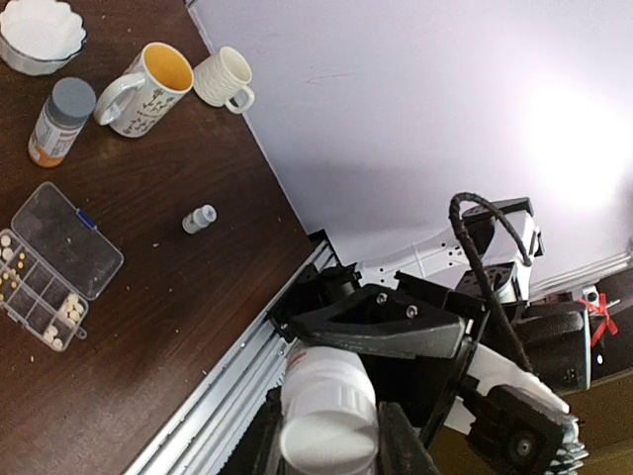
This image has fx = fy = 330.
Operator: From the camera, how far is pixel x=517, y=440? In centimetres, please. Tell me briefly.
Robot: Somewhere near 10.7 cm.
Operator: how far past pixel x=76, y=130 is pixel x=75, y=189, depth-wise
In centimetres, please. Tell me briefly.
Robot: 5.8 cm, approximately.
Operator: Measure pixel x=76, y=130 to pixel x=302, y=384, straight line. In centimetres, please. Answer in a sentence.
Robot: That's roughly 34.8 cm.
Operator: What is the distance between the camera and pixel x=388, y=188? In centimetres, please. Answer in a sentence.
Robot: I'd say 71.7 cm.
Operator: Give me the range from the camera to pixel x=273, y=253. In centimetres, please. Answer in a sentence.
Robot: Its depth is about 63.1 cm.
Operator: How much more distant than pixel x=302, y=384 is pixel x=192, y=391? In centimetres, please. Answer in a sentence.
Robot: My estimate is 28.9 cm.
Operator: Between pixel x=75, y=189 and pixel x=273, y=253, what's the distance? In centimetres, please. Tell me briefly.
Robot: Close to 37.9 cm.
